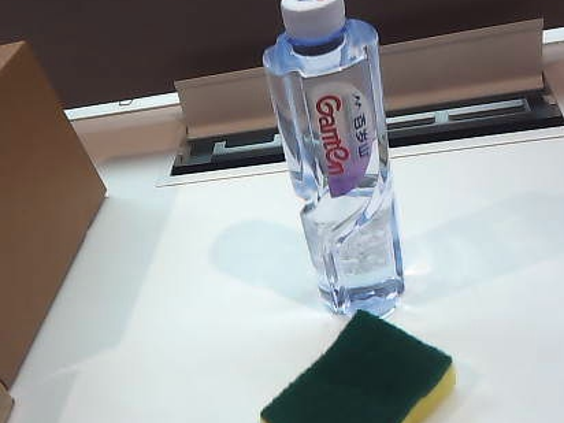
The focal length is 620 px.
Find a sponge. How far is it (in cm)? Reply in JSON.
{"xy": [344, 418], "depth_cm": 36.3}
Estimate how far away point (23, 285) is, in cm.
49.9
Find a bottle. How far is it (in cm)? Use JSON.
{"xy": [322, 63], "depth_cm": 31.9}
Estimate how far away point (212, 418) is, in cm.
41.6
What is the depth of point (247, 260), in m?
0.52
